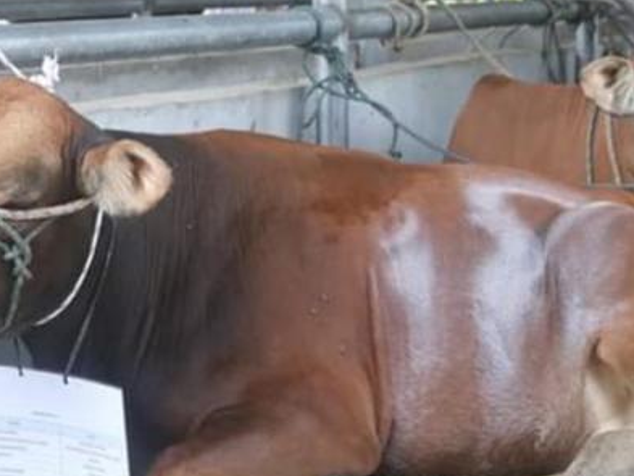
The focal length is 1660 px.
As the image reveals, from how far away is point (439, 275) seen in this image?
414 centimetres

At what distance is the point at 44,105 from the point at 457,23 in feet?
9.74

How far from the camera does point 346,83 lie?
5.53m

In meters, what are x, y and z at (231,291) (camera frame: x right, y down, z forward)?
(-0.21, 0.13, 4.00)

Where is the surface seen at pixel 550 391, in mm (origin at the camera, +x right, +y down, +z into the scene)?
(562, 368, 4031)

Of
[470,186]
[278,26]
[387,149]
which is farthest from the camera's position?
[387,149]

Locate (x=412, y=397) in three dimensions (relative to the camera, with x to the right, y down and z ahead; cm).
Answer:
(23, 38, 403)

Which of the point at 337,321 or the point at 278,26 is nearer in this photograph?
the point at 337,321

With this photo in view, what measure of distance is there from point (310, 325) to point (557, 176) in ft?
6.71

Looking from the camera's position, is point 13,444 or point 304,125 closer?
point 13,444

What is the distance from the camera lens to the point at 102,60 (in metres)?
4.54

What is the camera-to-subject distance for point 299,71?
18.8 feet

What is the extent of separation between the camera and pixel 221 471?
3654 millimetres

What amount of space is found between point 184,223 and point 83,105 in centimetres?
82

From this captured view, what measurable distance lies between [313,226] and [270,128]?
1.41m

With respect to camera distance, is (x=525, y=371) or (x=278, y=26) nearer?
(x=525, y=371)

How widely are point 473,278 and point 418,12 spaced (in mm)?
2049

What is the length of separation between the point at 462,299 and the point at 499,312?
0.32 feet

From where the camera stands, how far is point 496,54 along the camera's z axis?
761 centimetres

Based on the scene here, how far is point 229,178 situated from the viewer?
4.13 meters

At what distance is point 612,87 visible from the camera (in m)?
5.29

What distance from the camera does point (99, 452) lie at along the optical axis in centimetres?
377

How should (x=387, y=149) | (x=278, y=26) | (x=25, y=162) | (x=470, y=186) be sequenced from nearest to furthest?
(x=25, y=162), (x=470, y=186), (x=278, y=26), (x=387, y=149)
